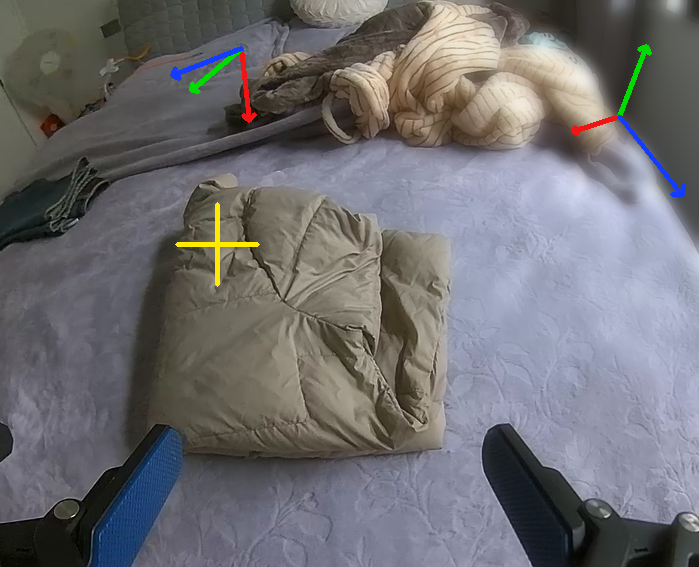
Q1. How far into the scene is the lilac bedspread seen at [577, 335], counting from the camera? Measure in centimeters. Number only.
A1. 39.2

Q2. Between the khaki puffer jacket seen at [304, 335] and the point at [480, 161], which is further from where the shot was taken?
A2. point at [480, 161]

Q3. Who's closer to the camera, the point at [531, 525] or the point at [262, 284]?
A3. point at [531, 525]

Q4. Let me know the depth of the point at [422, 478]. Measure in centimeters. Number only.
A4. 31.3

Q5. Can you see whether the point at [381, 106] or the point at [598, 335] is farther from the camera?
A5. point at [381, 106]

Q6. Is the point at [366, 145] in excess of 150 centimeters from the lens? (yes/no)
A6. No

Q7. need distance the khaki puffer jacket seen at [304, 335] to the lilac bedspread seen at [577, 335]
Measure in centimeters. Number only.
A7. 31.5

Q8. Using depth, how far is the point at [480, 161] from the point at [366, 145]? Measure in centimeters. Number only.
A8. 21.8

